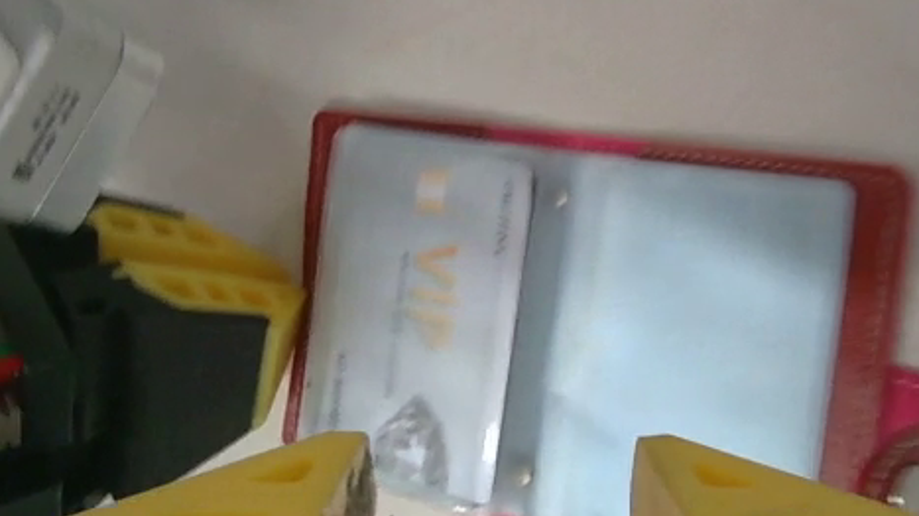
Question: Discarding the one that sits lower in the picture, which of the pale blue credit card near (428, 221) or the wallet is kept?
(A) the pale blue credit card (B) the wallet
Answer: (A) the pale blue credit card

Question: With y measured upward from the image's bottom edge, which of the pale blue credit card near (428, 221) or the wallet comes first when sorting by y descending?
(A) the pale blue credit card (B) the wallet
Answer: (A) the pale blue credit card

